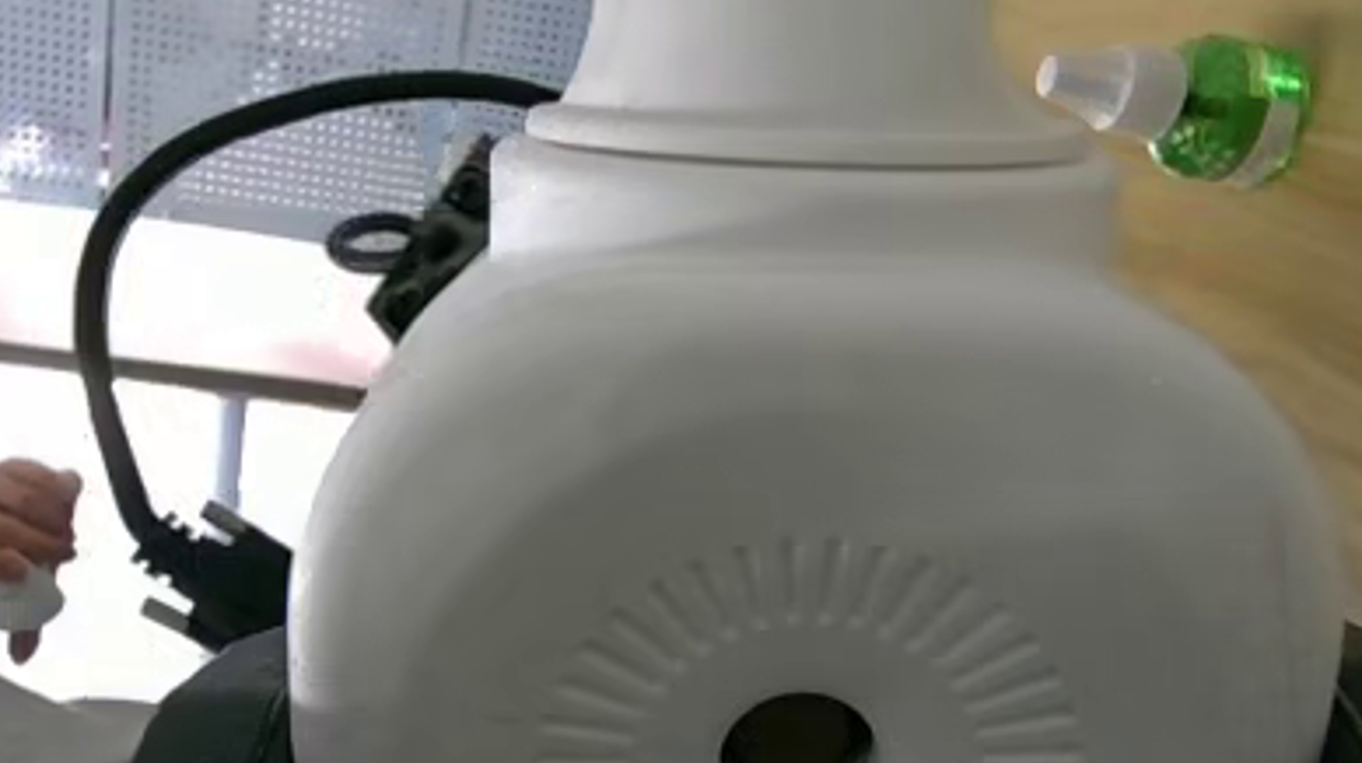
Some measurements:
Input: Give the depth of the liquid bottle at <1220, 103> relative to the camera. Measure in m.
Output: Roughly 0.411 meters from the viewpoint.
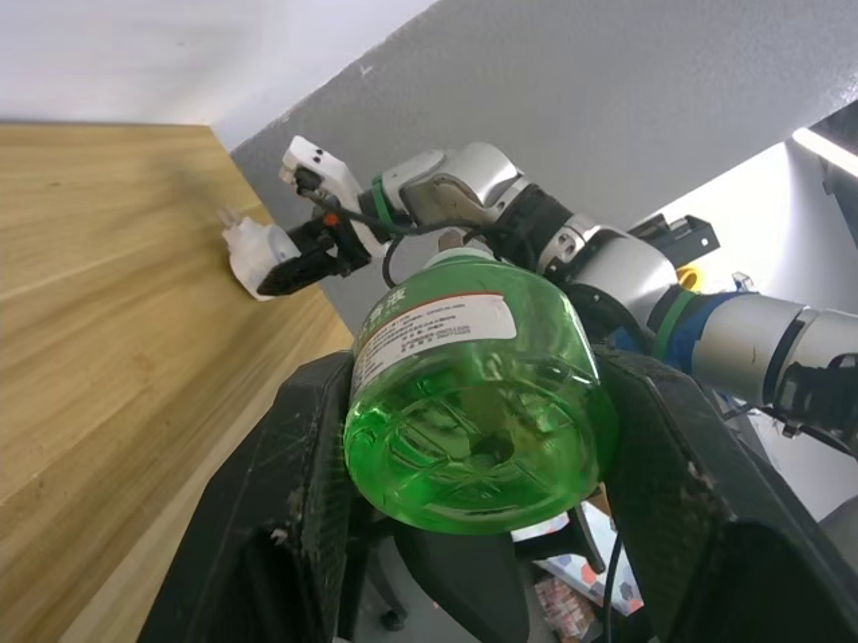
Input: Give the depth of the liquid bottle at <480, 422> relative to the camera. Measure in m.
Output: Roughly 0.077 meters from the viewpoint.
